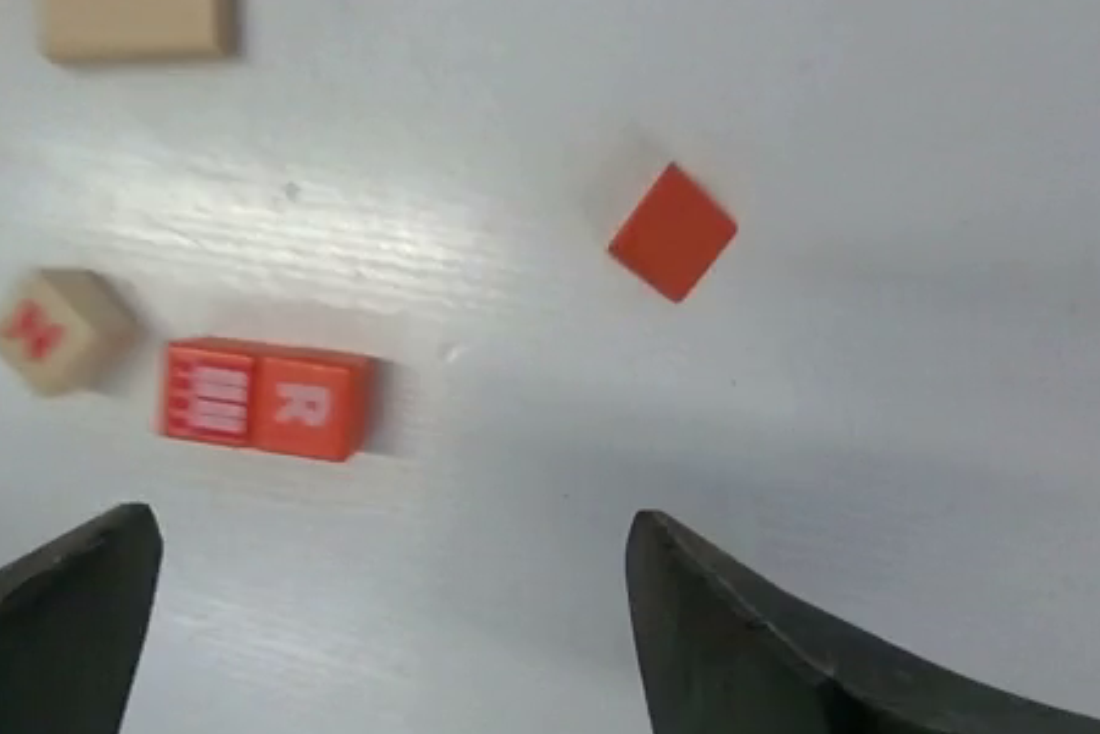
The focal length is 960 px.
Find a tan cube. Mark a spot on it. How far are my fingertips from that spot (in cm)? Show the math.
Where the fingertips would meet: at (387, 532), depth ≈ 14.9 cm
Tan cube: at (64, 329), depth ≈ 29.5 cm
Forward = object depth - fingertip depth = 29.5 - 14.9 = 14.6 cm
Right of the fingertips ≈ -10.5 cm
Down from the fingertips ≈ -4.4 cm
Distance = sqrt(forward^2 + right^2 + down^2) = sqrt(14.6^2 + (-10.5)^2 + (-4.4)^2) = 18.5 cm
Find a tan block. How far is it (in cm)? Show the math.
Position in the image: (128, 6)
Edge pixels: (41, 9), (234, 1)
Apparent span = sqrt((234 - 41)^2 + (9 - 1)^2) = 193 px
Actual span ≈ 6.1 cm
Distance from the camera = focal length * actual span / apparent span = 960 * 6.1 / 193 = 30.3 cm
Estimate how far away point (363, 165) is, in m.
0.30
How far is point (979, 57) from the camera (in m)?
0.27
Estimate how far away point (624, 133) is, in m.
0.29
